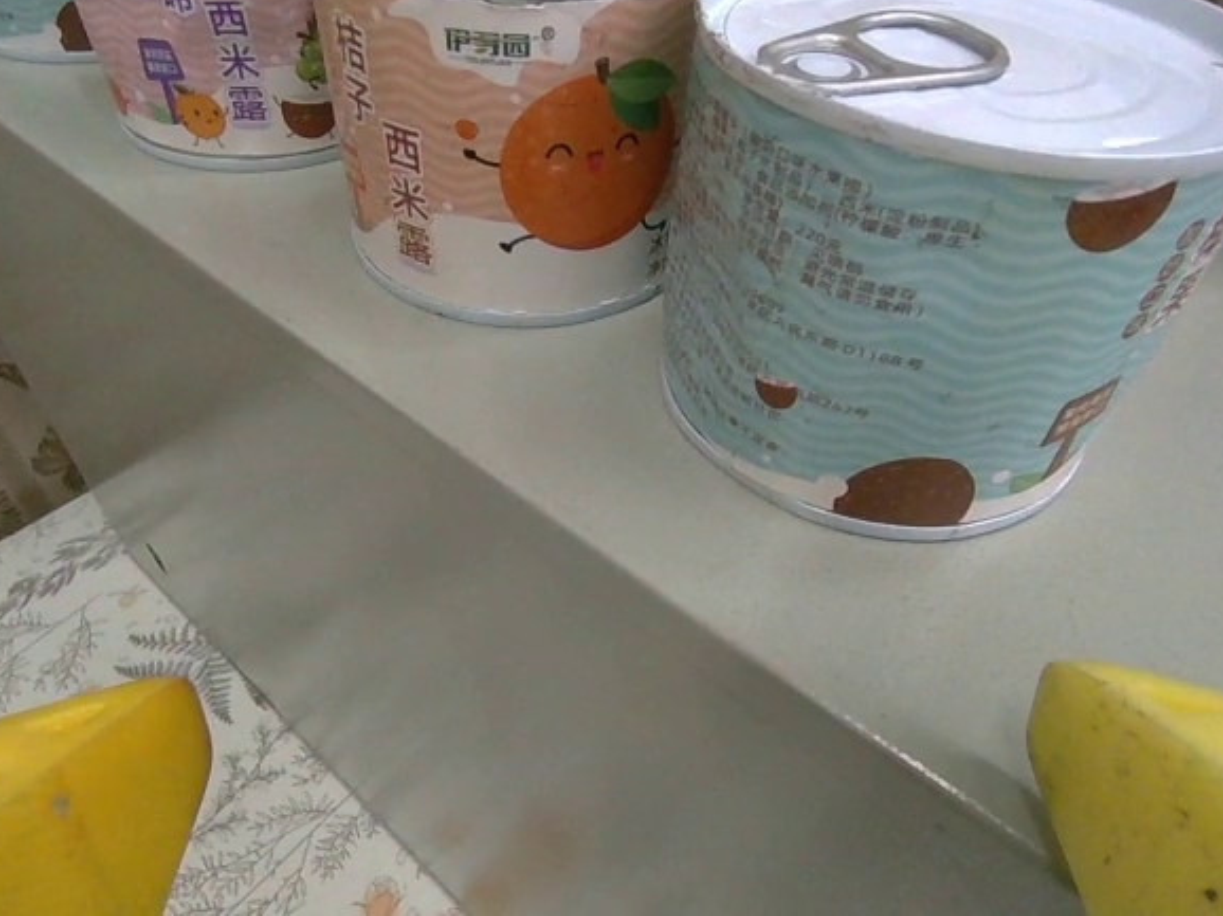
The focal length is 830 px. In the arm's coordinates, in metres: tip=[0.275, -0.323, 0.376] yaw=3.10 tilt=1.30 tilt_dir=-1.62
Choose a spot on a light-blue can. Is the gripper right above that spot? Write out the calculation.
Light-blue can: pixel (955, 240)
Spot straight below the gripper: (614, 747)
Gap right in the image ≈ 0.036 m
Gap up in the image ≈ 0.033 m
Image right, in the arm's axes = (cos(yaw), sin(yaw)) = (cos(3.10), sin(3.10)) = (-0.999, 0.042)
Image up, in the arm's axes = (-sin(yaw), cos(yaw)) = (-0.042, -0.999)
Move = gap right × image right + gap up × image up = 0.036 × (-0.999, 0.042) + 0.033 × (-0.042, -0.999) = (-0.037, -0.031) m
New position = tip + move = (0.275, -0.323) + (-0.037, -0.031) = (0.238, -0.354) m
Distance to move = √((-0.037)² + (-0.031)²) = 0.048 m
Lined up (within 0.02 m)? 0.048 ≥ 0.02, so no
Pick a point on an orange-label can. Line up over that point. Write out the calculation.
Orange-label can: pixel (521, 102)
Spot straight below the gripper: (614, 747)
Gap right in the image ≈ -0.015 m
Gap up in the image ≈ 0.077 m
Image right, in the arm's axes = (cos(yaw), sin(yaw)) = (cos(3.10), sin(3.10)) = (-0.999, 0.042)
Image up, in the arm's axes = (-sin(yaw), cos(yaw)) = (-0.042, -0.999)
Move = gap right × image right + gap up × image up = -0.015 × (-0.999, 0.042) + 0.077 × (-0.042, -0.999) = (0.012, -0.078) m
New position = tip + move = (0.275, -0.323) + (0.012, -0.078) = (0.287, -0.401) m
Distance to move = √(0.012² + (-0.078)²) = 0.079 m
Lined up to begin with (within 0.02 m)? 0.079 ≥ 0.02, so no
